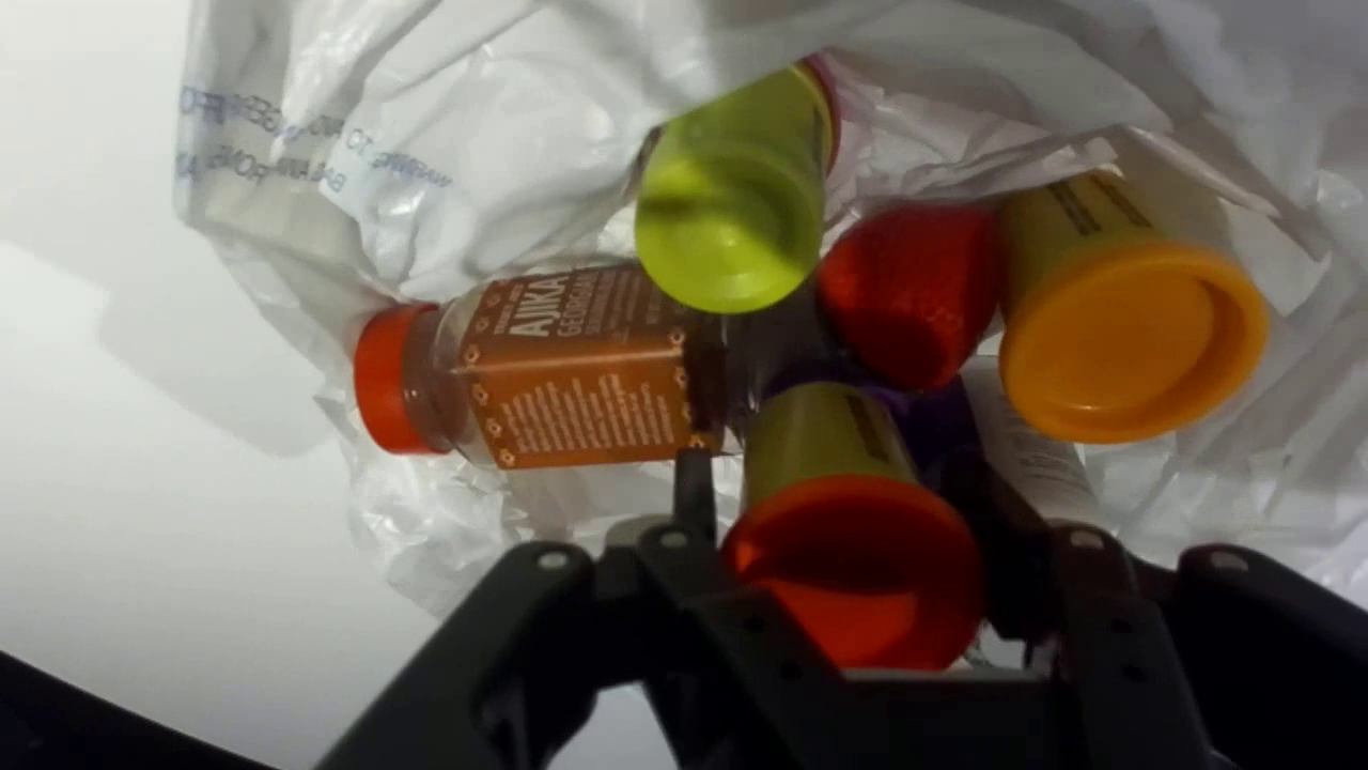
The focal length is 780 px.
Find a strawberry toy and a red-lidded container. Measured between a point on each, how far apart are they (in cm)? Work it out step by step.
Strawberry toy: at (908, 294), depth ≈ 17.8 cm
Red-lidded container: at (855, 572), depth ≈ 14.4 cm
Difference in the image plane ≈ 5.9 cm
Depth difference = 17.8 − 14.4 = 3.4 cm
Distance = √(difference in the image plane² + depth difference²) = √(5.9² + 3.4²) = 6.8 cm
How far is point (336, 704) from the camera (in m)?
0.437
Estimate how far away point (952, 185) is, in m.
0.188
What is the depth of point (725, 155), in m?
0.147
